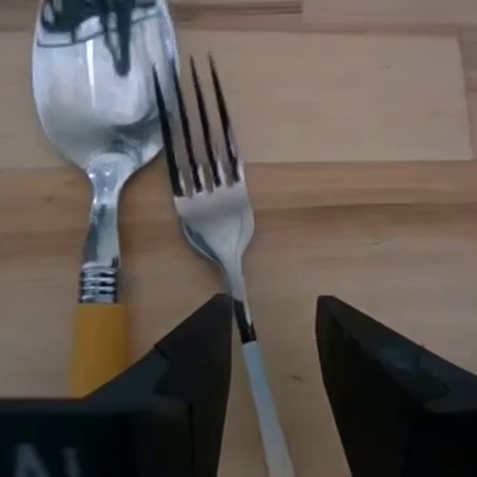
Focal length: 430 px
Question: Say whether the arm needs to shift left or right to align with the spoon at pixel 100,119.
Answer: Should be left.

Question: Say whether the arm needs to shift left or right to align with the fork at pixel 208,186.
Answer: Should be left.

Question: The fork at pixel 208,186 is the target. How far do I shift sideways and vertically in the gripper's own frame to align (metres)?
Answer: To line the gripper up with the fork at pixel 208,186 in its own frame, it should move 0.019 metres to the left and 0.030 metres up.

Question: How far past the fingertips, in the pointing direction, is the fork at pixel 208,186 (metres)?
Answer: Still 0.020 metres.

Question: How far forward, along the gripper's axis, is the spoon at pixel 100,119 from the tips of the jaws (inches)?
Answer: 0.9 inches along the approach axis.

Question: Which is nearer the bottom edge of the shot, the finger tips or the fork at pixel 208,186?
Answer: The finger tips are closer to the bottom edge than the fork at pixel 208,186.

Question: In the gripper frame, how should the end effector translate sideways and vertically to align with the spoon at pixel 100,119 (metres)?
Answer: Move 0.048 metres to the left and 0.047 metres up.

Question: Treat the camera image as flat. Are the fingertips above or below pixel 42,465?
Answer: The fingertips appear above pixel 42,465 in the camera image.

